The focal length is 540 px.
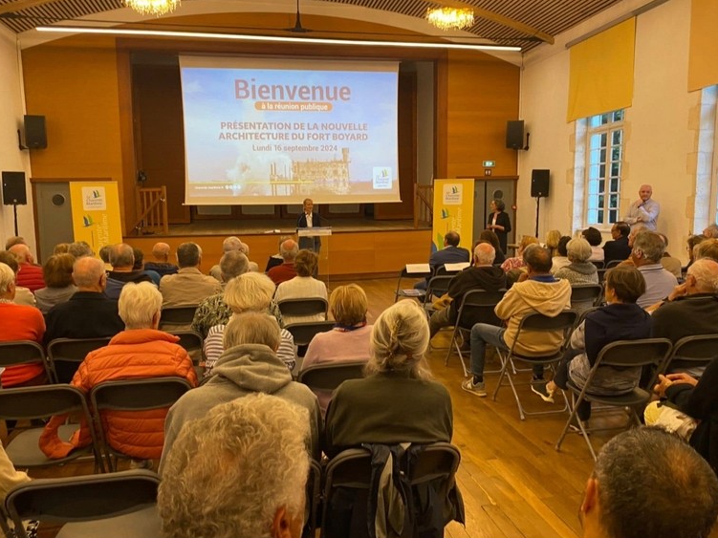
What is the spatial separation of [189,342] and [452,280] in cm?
249

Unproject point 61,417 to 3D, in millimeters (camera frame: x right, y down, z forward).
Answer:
(-1350, 673, 2468)

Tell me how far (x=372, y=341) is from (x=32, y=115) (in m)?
10.0

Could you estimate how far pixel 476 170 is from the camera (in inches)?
447

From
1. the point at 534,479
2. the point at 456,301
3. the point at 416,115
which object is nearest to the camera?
the point at 534,479

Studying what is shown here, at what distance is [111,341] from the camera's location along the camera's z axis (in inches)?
99.8

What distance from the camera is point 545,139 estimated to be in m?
10.7

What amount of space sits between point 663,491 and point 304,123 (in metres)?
9.99

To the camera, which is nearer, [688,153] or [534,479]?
[534,479]

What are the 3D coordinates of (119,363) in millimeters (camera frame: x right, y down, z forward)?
(-1059, 418, 2400)

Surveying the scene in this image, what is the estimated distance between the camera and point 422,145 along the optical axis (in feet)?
45.5

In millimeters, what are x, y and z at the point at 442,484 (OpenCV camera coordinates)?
(310, 801, 2026)

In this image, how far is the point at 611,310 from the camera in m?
3.16

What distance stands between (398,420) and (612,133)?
8.70 meters

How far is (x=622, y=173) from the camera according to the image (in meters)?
8.50

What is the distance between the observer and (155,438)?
2448mm

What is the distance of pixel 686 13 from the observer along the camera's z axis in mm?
7055

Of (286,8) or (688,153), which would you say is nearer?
(688,153)

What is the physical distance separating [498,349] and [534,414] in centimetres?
66

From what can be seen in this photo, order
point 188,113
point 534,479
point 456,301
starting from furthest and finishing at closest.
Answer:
point 188,113 → point 456,301 → point 534,479

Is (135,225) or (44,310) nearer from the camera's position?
(44,310)

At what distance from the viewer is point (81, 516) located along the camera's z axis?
160 cm

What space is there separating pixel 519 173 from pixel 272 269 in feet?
26.2
